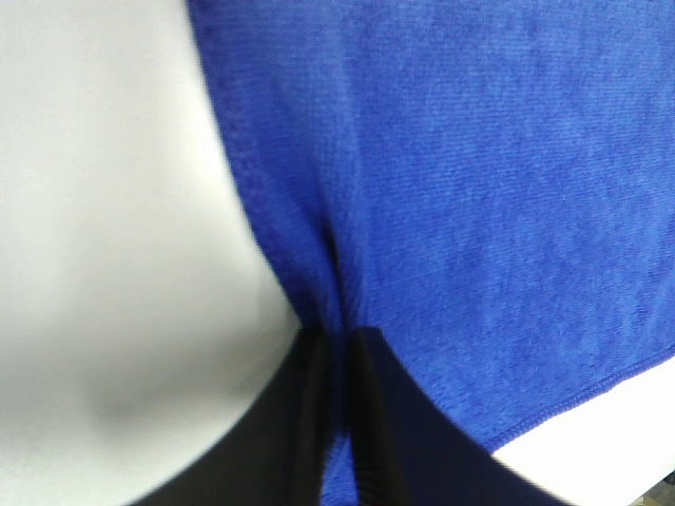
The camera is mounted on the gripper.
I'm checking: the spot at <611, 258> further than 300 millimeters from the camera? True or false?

False

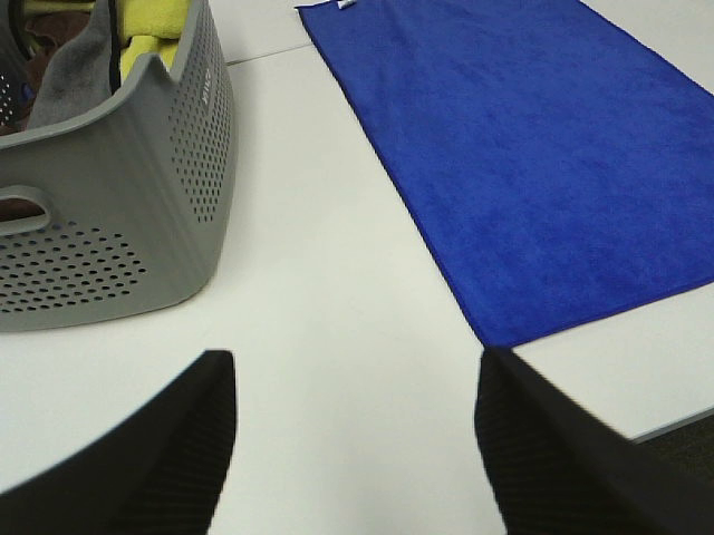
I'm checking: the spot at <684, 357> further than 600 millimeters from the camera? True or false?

False

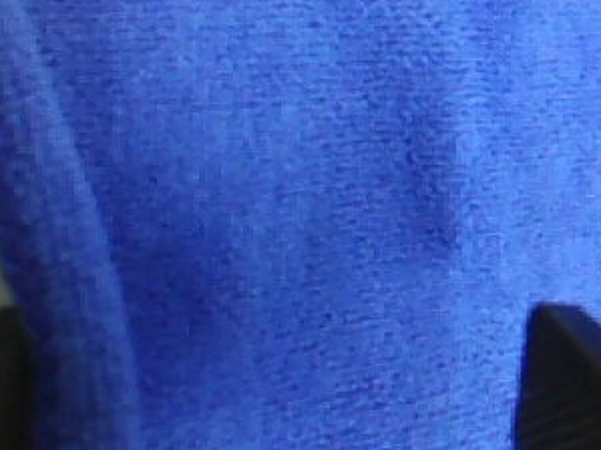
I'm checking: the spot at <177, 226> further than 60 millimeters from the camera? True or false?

True

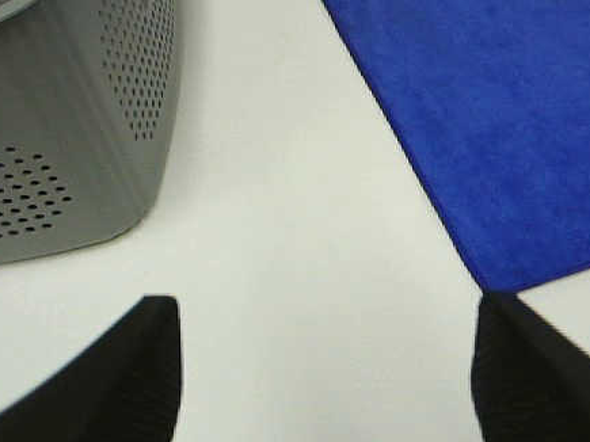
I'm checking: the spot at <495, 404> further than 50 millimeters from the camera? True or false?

True

